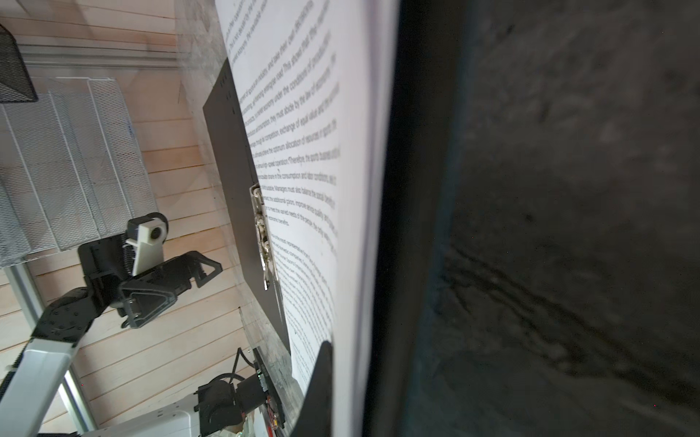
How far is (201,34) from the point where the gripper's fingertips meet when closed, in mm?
364

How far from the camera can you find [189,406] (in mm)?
484

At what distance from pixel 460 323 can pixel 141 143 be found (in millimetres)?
845

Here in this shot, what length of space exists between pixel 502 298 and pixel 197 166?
83.5 centimetres

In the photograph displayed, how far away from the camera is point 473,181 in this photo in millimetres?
65

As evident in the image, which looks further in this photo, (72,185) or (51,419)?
(51,419)

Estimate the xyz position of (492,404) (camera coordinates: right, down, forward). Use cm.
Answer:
(5.0, 5.6, 7.6)

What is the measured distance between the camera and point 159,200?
27.76 inches

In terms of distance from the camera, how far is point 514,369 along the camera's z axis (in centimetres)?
6.8

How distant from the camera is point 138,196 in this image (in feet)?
1.936

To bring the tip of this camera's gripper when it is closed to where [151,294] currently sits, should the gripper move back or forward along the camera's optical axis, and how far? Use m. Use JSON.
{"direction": "forward", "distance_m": 0.265}

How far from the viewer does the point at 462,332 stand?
0.080m

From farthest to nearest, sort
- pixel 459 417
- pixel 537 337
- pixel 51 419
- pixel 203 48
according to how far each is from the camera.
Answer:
pixel 51 419
pixel 203 48
pixel 459 417
pixel 537 337

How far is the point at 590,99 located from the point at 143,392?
1.055 m

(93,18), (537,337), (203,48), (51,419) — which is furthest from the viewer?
(51,419)

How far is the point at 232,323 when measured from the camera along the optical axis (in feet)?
2.764

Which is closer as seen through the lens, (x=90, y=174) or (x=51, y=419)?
(x=90, y=174)

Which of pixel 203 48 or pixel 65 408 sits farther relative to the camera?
pixel 65 408

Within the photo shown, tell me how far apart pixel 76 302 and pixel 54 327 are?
0.140 ft

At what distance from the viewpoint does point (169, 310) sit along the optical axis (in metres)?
0.742

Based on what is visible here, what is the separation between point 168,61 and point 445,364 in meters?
0.868

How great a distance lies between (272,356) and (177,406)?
9.37 inches

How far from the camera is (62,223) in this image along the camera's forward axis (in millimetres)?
523

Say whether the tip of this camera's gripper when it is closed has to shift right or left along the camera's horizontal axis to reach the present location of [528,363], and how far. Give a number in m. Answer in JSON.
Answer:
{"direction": "right", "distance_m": 0.052}

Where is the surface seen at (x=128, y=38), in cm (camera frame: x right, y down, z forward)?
(-47.5, -38.4, 56.6)

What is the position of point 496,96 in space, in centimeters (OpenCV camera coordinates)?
(3.7, -2.5, 5.6)

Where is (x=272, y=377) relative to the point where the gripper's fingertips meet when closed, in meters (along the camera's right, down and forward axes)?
(-0.126, 0.268, 0.415)
